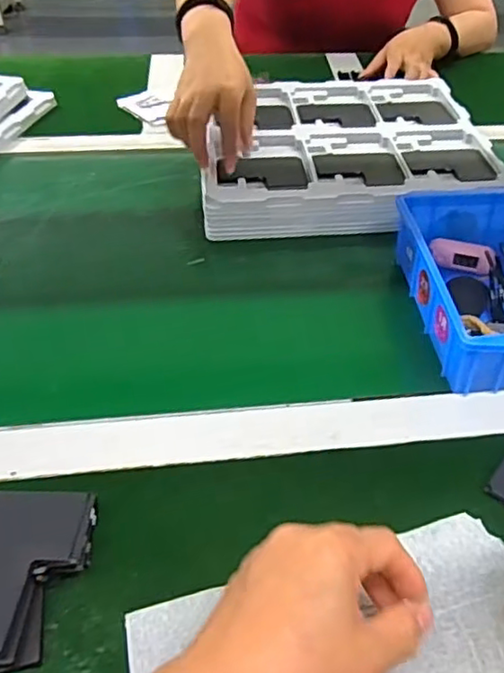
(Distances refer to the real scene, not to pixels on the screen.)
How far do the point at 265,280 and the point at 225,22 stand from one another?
0.280 meters

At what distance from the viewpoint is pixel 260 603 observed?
262mm

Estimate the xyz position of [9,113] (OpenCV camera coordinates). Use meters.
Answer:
(-0.289, -0.270, 0.760)

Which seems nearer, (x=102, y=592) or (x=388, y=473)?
(x=102, y=592)

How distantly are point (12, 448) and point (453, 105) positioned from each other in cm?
61.5

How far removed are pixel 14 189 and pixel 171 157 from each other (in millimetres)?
166

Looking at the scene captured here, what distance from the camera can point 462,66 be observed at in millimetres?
977

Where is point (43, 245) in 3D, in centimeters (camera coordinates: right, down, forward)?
(-19.2, -8.6, 59.3)

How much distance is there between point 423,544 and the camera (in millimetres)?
368

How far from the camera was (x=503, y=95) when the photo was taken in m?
0.995

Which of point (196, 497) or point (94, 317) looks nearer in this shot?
point (196, 497)

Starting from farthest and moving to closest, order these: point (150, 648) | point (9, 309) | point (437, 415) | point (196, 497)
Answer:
point (9, 309) → point (437, 415) → point (196, 497) → point (150, 648)

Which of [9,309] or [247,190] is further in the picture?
[247,190]

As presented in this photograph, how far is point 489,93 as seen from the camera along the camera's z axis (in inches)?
39.06

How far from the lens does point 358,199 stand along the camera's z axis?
584 millimetres

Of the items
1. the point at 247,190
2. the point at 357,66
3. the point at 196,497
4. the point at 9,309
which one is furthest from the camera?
the point at 357,66

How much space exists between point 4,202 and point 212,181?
214 mm

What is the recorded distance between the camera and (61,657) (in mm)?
335

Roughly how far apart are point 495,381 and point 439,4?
2.778 ft

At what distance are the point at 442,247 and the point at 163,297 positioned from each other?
26.3 cm

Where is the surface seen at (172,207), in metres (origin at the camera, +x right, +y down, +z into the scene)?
(-0.079, -0.133, 0.635)

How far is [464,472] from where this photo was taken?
400 mm

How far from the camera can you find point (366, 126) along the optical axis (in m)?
0.699
